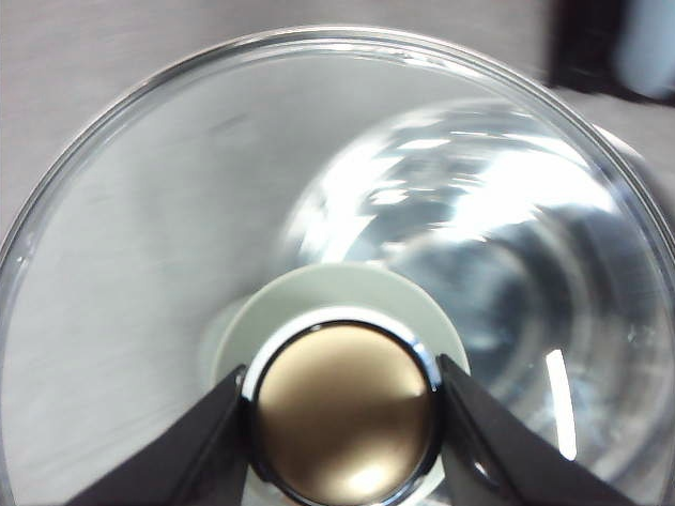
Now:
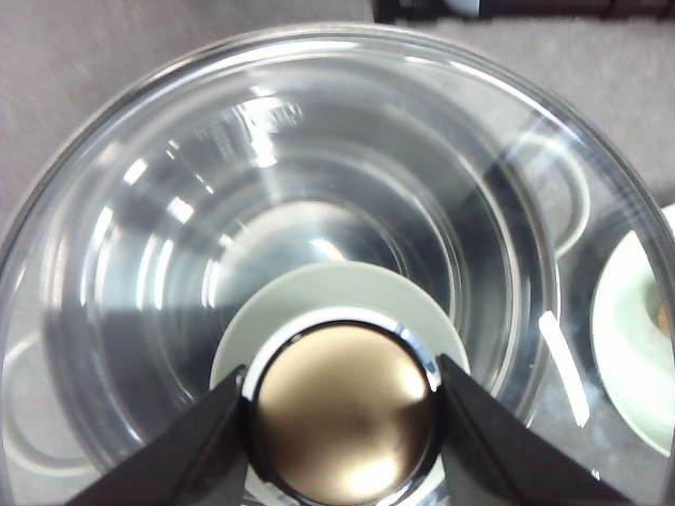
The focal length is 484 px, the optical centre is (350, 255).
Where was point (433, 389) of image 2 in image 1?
moved
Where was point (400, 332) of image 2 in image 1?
moved
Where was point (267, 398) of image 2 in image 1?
moved
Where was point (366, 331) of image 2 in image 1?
moved
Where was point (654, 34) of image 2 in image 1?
out of view
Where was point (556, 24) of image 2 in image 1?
out of view
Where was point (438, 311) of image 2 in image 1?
moved
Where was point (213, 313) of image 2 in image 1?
hidden
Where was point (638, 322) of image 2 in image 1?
out of view
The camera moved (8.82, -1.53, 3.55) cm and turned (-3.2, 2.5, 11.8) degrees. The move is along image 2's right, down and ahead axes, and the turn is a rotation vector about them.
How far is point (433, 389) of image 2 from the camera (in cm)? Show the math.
Match in image 1: it moved, so can't triangulate
Estimated depth ≈ 10.8 cm
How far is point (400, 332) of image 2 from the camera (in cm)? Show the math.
Match in image 1: it moved, so can't triangulate
Estimated depth ≈ 10.9 cm
